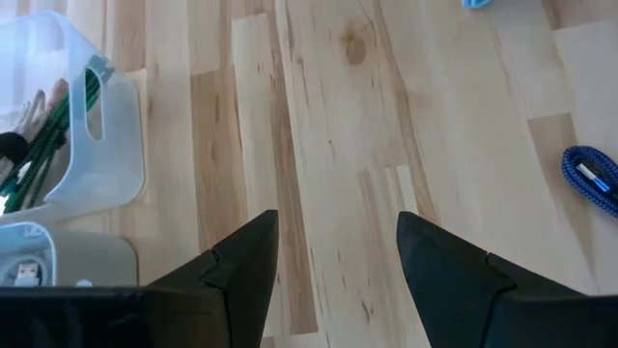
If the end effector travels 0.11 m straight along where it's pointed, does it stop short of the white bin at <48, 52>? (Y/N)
Y.
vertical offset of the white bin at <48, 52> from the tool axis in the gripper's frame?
It's 0.067 m up.
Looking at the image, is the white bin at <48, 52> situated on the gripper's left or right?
Left, as far as I can tell.
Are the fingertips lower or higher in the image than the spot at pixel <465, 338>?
The fingertips are higher in the image.
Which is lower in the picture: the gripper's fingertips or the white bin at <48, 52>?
In the picture, the gripper's fingertips appear lower than the white bin at <48, 52>.
